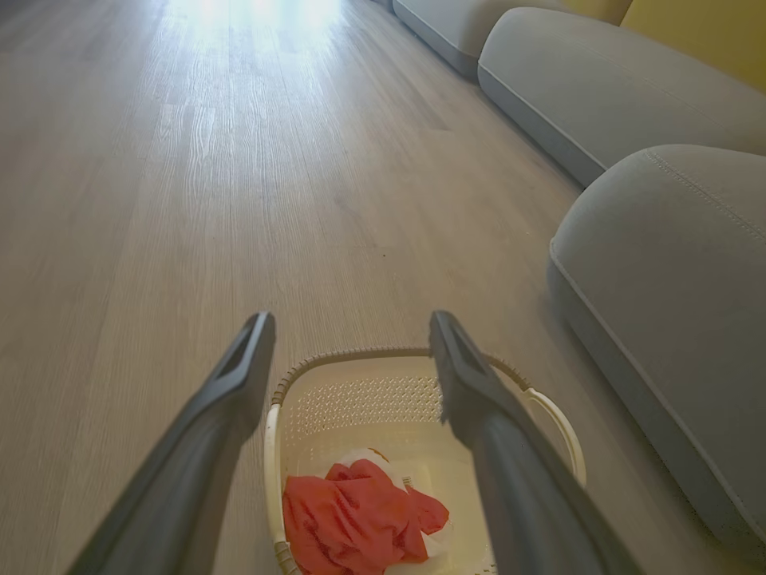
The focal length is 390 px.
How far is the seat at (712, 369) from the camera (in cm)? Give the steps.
True span ≈ 52.1 cm
Edge pixels: (712, 148), (712, 533)
Span in the image = 533 − 148 = 385 px
Distance from the camera = focal length × true span / span in the image = 390 × 52.1 / 385 = 52.8 cm
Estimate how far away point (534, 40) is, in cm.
129.2
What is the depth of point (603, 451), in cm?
58.2
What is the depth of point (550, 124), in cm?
123.7
